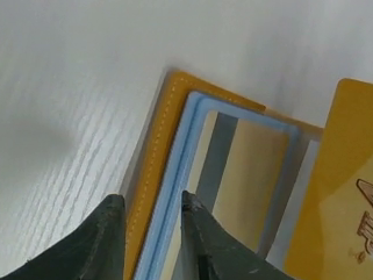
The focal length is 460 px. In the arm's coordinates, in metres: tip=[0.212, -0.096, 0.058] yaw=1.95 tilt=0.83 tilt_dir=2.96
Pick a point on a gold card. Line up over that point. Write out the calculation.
Gold card: at (369, 203)
Spot straight below the gripper: (95, 174)
Error right in the image ≈ 0.078 m
Error up in the image ≈ -0.006 m
Image right, in the arm's axes = (cos(yaw), sin(yaw)) = (cos(1.95), sin(1.95)) = (-0.370, 0.929)
Image up, in the arm's axes = (-sin(yaw), cos(yaw)) = (-0.929, -0.370)
Move = error right * image right + error up * image up = 0.078 * (-0.370, 0.929) + (-0.006) * (-0.929, -0.370) = (-0.023, 0.075) m
Target = tip + move = (0.212, -0.096) + (-0.023, 0.075) = (0.189, -0.021) m
Distance to move = sqrt((-0.023)^2 + 0.075^2) = 0.078 m
Lined up before moving (within 0.02 m)? 0.078 >= 0.02, so no
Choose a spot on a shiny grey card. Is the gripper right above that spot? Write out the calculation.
Shiny grey card: at (236, 176)
Spot straight below the gripper: (95, 174)
Error right in the image ≈ 0.068 m
Error up in the image ≈ -0.008 m
Image right, in the arm's axes = (cos(yaw), sin(yaw)) = (cos(1.95), sin(1.95)) = (-0.370, 0.929)
Image up, in the arm's axes = (-sin(yaw), cos(yaw)) = (-0.929, -0.370)
Move = error right * image right + error up * image up = 0.068 * (-0.370, 0.929) + (-0.008) * (-0.929, -0.370) = (-0.018, 0.066) m
Target = tip + move = (0.212, -0.096) + (-0.018, 0.066) = (0.194, -0.030) m
Distance to move = sqrt((-0.018)^2 + 0.066^2) = 0.068 m
Lined up (within 0.02 m)? 0.068 >= 0.02, so no
